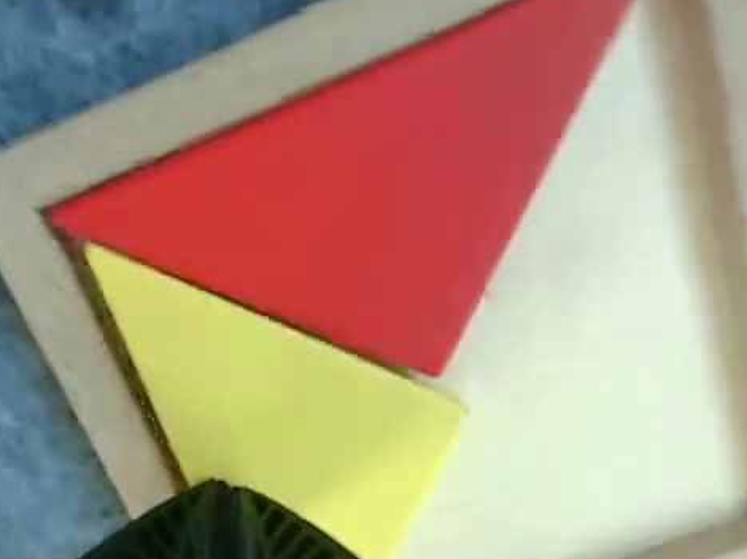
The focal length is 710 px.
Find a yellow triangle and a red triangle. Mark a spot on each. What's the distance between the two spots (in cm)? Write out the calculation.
Yellow triangle: pixel (272, 407), depth: about 11.5 cm
Red triangle: pixel (383, 192), depth: about 10.7 cm
Difference across the image: about 3.7 cm
Depth difference = 11.5 - 10.7 = 0.8 cm
Straight-line distance = sqrt(difference across the image^2 + depth difference^2) = sqrt(3.7^2 + 0.8^2) = 3.8 cm
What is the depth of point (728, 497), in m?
0.135
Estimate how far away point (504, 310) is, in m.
0.121
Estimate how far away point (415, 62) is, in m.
0.102
